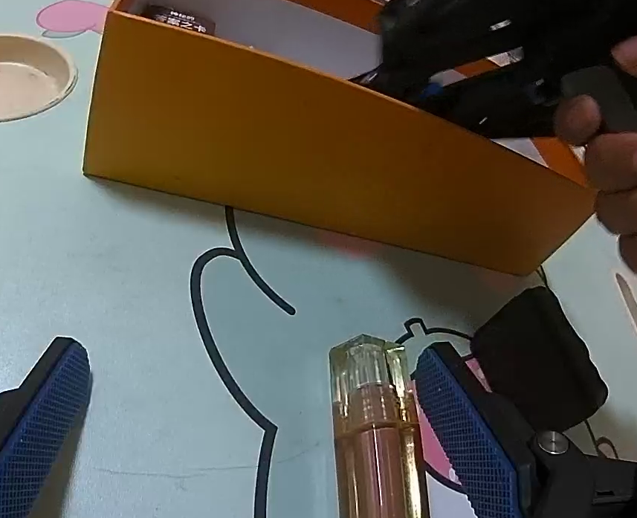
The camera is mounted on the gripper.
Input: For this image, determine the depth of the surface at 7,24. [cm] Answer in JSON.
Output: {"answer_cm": 17.8}
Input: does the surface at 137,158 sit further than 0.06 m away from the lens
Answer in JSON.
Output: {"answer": true}
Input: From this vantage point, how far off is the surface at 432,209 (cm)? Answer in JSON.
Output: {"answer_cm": 18.9}
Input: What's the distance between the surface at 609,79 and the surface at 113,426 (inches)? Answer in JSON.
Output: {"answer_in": 6.9}
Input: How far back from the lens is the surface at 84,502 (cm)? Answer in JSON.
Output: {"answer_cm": 9.0}
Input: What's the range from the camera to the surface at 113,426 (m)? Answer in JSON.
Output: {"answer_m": 0.105}
